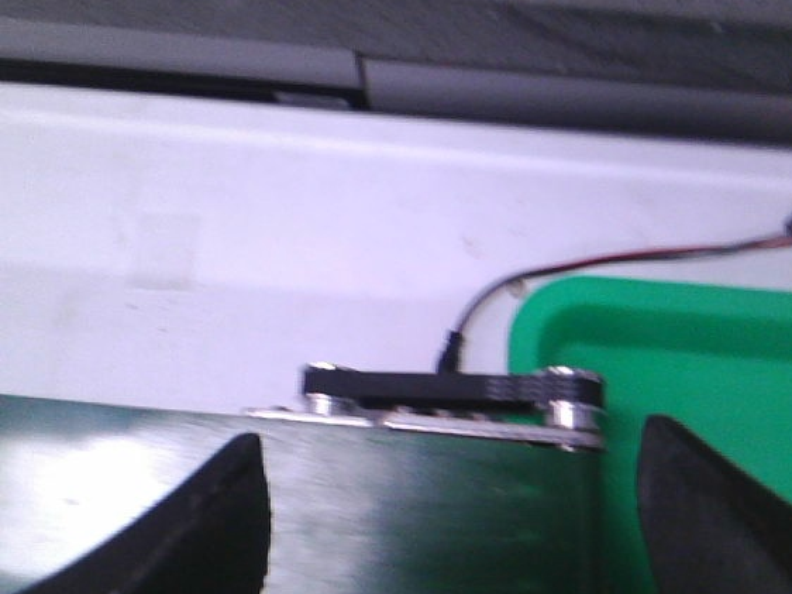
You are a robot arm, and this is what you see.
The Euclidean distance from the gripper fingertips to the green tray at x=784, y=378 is 10 in.
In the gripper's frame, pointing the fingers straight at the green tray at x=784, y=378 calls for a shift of 6 in right and 3 in down.
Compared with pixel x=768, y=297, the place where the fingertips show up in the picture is lower.
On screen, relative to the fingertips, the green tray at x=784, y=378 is higher.
